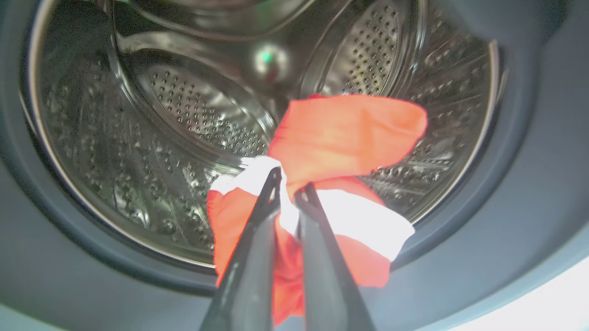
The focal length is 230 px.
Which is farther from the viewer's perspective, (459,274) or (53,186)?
(459,274)

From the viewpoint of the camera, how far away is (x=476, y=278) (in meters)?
0.168

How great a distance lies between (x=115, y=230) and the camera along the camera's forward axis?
0.183 m

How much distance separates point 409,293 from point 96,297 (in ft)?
0.822

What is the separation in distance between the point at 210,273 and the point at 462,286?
0.774ft

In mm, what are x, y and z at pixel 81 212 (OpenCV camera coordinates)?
(-147, 37, 153)

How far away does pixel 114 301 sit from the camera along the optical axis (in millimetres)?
157

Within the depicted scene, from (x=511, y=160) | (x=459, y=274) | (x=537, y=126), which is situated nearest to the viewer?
(x=537, y=126)

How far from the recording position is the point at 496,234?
161 mm

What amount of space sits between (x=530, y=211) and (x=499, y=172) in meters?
0.034

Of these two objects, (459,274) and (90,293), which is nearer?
(90,293)

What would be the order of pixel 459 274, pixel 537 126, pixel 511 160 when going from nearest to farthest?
pixel 537 126
pixel 511 160
pixel 459 274

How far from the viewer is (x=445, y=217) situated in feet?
0.698

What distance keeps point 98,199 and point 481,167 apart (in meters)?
0.307

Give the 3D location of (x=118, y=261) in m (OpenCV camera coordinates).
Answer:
(-0.137, 0.080, 0.174)

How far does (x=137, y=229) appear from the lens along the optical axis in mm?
209

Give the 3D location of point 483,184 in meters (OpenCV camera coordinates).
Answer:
(0.153, 0.020, 0.177)

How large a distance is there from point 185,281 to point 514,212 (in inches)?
11.06

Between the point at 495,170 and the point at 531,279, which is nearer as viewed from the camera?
the point at 531,279

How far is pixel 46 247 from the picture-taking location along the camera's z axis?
0.390 feet

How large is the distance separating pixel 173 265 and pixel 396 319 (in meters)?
0.218

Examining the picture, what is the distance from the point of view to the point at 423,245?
22.1 cm

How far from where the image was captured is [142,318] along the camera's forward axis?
0.168m
